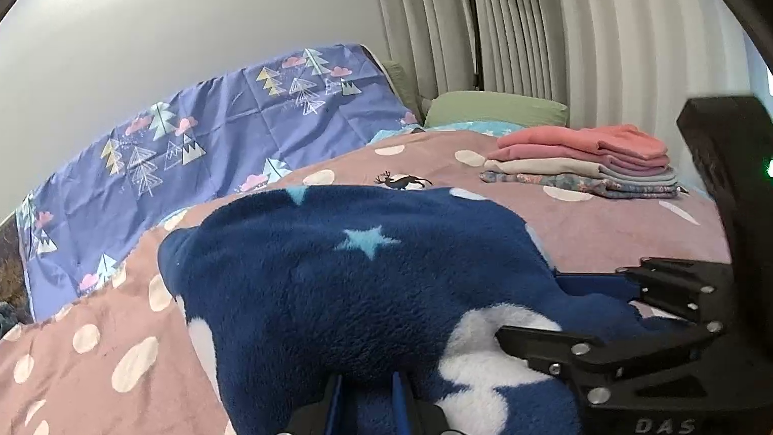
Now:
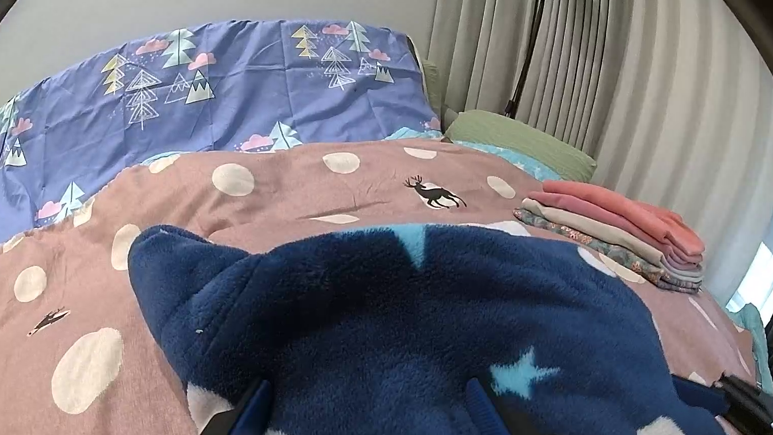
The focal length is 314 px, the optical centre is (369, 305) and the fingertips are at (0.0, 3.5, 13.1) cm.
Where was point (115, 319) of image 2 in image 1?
[153, 332]
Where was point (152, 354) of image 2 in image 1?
[177, 341]
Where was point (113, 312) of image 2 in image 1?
[152, 329]
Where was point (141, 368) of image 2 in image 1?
[169, 350]
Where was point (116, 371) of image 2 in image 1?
[154, 358]
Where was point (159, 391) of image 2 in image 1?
[180, 357]
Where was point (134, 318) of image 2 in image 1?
[166, 325]
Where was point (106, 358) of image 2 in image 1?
[147, 353]
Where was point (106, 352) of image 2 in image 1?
[148, 349]
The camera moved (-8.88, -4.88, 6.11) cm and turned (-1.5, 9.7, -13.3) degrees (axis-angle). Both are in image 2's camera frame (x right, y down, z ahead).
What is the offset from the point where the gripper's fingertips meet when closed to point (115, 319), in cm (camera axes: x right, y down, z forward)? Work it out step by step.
Match in image 1: (153, 332)
Lens distortion: too large to triangulate
Estimated depth ≈ 17.5 cm
Right of the camera ≈ -18.9 cm
Down from the camera ≈ 1.0 cm
Offset = (right, down, depth) - fingertips = (-18.9, 1.0, 17.5) - (0.0, 3.5, 13.1) = (-18.9, -2.5, 4.4) cm
Between the fingers? no
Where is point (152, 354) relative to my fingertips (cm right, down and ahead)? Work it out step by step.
Match in image 1: (177, 341)
Lens distortion: too large to triangulate
Estimated depth ≈ 15.5 cm
Right of the camera ≈ -13.2 cm
Down from the camera ≈ 3.0 cm
Offset = (right, down, depth) - fingertips = (-13.2, 3.0, 15.5) - (0.0, 3.5, 13.1) = (-13.2, -0.5, 2.4) cm
Between the fingers? no
